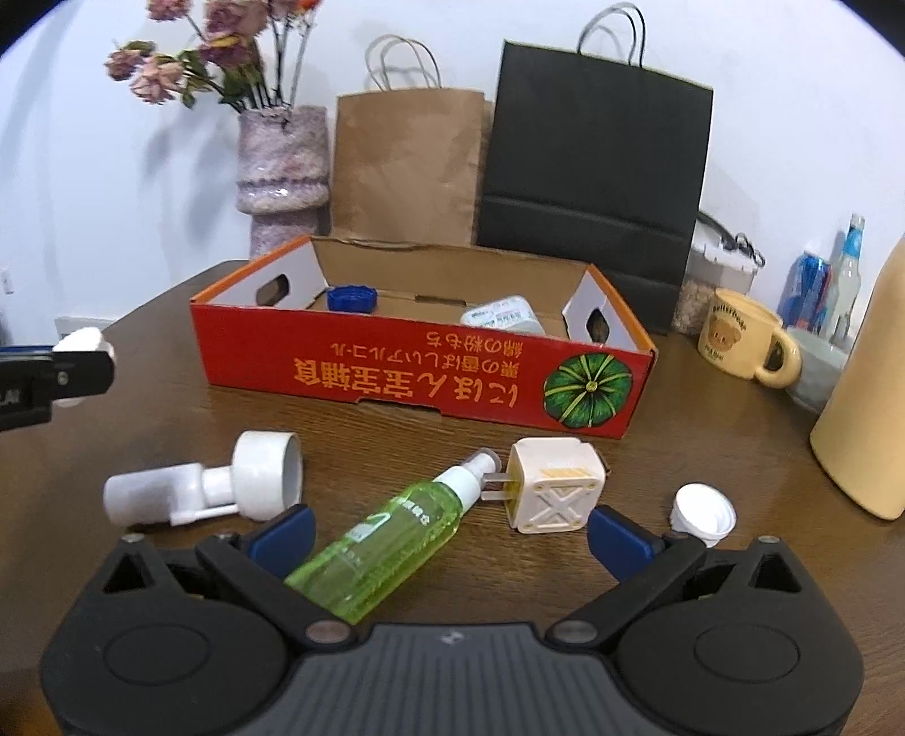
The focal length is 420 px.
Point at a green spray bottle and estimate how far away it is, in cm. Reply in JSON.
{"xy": [382, 550], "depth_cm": 16.2}
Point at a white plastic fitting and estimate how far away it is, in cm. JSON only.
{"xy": [262, 481], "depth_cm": 17.7}
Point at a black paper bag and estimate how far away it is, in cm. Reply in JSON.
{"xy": [598, 146], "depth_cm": 38.6}
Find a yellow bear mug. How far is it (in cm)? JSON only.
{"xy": [740, 333], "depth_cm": 38.7}
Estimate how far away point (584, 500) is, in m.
0.20
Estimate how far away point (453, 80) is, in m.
0.45
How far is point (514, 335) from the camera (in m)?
0.25
